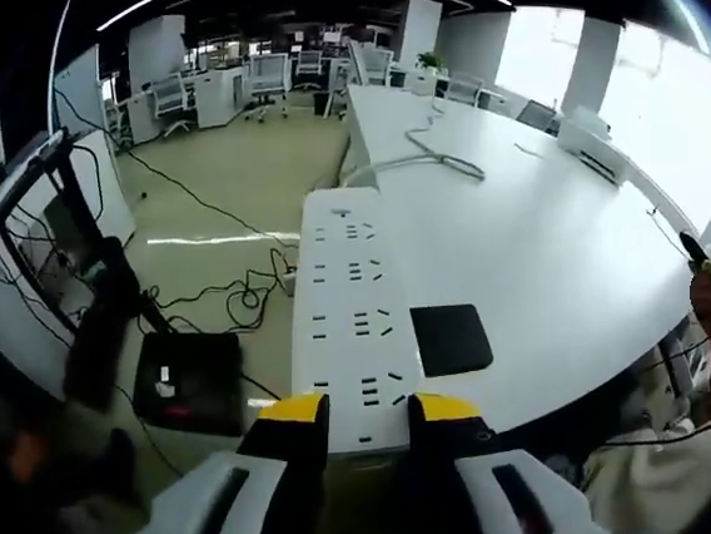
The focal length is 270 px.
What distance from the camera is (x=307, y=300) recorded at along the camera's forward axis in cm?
16.7

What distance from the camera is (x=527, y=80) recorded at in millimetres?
2626

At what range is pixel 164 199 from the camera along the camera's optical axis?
1.522 metres

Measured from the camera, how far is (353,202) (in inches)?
9.46

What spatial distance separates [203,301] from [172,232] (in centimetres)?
63.3

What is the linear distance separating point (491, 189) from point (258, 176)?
5.942 feet

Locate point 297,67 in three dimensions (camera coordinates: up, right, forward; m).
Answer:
(3.917, -1.179, 3.977)

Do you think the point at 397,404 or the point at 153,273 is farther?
the point at 153,273

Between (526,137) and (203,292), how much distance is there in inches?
58.53

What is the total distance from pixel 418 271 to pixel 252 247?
3.955ft

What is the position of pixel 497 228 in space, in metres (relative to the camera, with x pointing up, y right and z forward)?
(0.044, 0.159, 0.264)

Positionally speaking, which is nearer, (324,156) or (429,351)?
(429,351)

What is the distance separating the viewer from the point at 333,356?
140mm

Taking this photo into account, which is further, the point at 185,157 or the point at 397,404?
the point at 185,157

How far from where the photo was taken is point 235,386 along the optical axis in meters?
0.758

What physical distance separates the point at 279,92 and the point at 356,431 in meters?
3.593

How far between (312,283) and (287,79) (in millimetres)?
3526

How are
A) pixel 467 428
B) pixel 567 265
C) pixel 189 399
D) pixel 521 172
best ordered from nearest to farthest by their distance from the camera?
1. pixel 467 428
2. pixel 567 265
3. pixel 521 172
4. pixel 189 399

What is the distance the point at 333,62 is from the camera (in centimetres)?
333.7

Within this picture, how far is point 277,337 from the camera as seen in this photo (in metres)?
0.941

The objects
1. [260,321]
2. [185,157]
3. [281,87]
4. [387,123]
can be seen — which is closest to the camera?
[387,123]

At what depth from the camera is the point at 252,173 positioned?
1.808m

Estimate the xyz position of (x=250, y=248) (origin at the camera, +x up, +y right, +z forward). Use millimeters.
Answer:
(93, -526, 1249)
